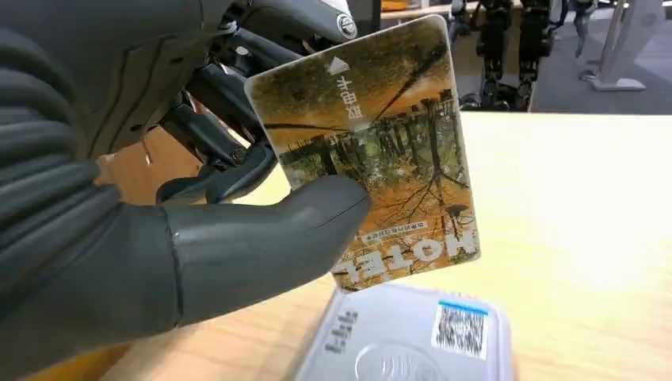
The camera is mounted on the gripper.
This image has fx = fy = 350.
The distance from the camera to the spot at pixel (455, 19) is 6 ft.
